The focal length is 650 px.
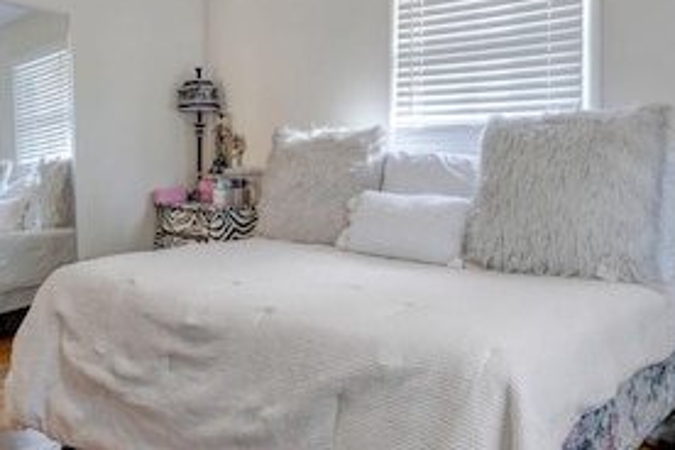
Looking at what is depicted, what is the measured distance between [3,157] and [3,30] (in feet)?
2.18

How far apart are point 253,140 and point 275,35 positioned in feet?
2.19

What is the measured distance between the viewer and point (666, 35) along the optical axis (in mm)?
2287

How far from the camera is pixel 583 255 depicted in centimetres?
203

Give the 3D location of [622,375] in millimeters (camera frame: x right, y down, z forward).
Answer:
(747, 383, 1675)

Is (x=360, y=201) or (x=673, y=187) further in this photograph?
(x=360, y=201)

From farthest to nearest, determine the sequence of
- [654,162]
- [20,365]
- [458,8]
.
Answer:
[458,8], [20,365], [654,162]

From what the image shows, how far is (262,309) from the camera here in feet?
5.87

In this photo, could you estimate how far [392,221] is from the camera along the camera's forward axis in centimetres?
257

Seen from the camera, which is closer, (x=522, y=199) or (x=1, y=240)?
(x=522, y=199)

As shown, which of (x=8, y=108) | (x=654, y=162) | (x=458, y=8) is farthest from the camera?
(x=8, y=108)

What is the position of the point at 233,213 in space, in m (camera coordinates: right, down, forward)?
(-0.56, -0.08, 3.66)

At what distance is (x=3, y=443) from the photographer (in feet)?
8.85

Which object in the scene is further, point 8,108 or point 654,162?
point 8,108

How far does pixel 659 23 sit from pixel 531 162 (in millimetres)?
765

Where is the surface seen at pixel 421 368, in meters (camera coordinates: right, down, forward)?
(0.19, 0.30, 1.42)

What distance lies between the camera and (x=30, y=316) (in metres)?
2.42

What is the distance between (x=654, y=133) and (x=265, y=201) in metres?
1.80

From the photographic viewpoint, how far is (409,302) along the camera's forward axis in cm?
176

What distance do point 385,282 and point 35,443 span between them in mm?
1589

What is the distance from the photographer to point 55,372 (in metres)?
2.37

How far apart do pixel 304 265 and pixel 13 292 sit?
2.00 metres

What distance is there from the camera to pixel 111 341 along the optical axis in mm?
2131
